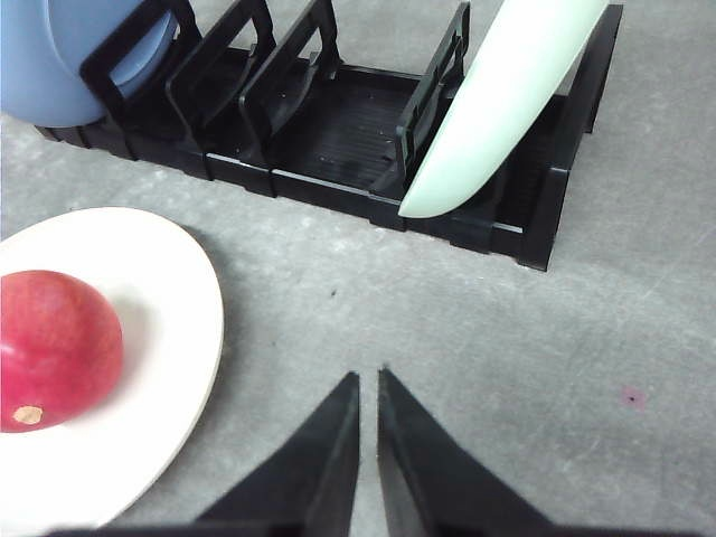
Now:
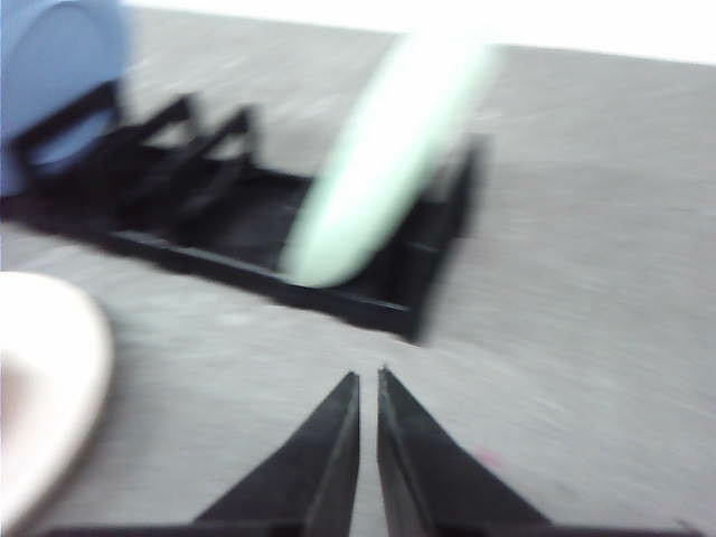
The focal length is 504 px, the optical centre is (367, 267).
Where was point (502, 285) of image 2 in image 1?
[636, 192]
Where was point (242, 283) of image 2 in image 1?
[338, 206]
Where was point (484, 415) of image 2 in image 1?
[621, 348]
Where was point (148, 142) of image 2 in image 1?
[220, 50]
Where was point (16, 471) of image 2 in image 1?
[152, 410]
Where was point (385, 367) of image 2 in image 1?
[503, 295]
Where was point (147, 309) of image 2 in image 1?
[245, 237]
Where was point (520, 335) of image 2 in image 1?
[660, 252]
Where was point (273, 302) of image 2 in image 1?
[374, 225]
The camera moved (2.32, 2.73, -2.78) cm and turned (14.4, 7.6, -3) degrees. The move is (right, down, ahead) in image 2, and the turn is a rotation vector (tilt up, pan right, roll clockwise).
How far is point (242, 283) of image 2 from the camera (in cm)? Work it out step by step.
In image 1: (338, 206)
Lens distortion: small
Corrected for the turn = (338, 206) rotated by (-14.4, -7.6, 3) degrees = (270, 330)
Shift in y = 330 - 283 = 47 px
Pixels from centre = 330 - 267 = 63 px
Depth = (focal length × move down - pixels from centre × move ahead) / shift = (504 × 2.73 - 63 × (-2.78)) / 47 = (1375.92 - (-175.14)) / 47 = 1551.06 / 47 = 33.0 cm
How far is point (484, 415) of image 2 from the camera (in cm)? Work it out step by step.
In image 1: (621, 348)
Lens distortion: small
Corrected for the turn = (621, 348) rotated by (-14.4, -7.6, 3) degrees = (550, 490)
Shift in y = 490 - 415 = 75 px
Pixels from centre = 490 - 267 = 223 px
Depth = (focal length × move down - pixels from centre × move ahead) / shift = (504 × 2.73 - 223 × (-2.78)) / 75 = (1375.92 - (-619.94)) / 75 = 1995.86 / 75 = 26.6 cm
